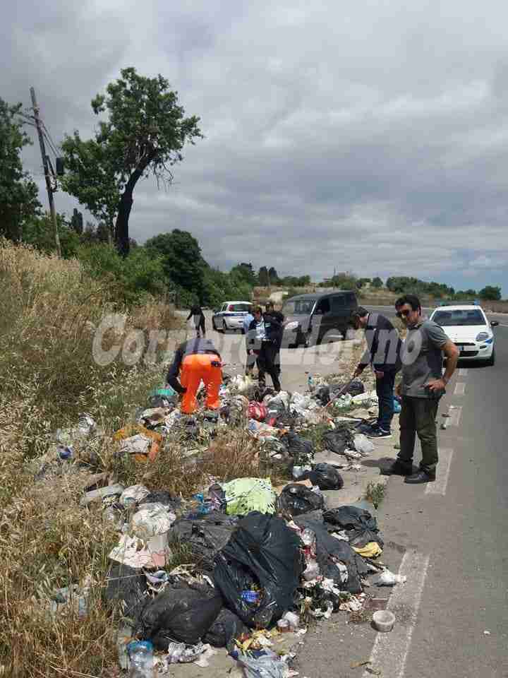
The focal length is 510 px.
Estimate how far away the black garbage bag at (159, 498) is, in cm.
421.1
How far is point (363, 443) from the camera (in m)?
6.477
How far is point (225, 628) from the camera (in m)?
2.947
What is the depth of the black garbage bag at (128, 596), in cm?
305.3
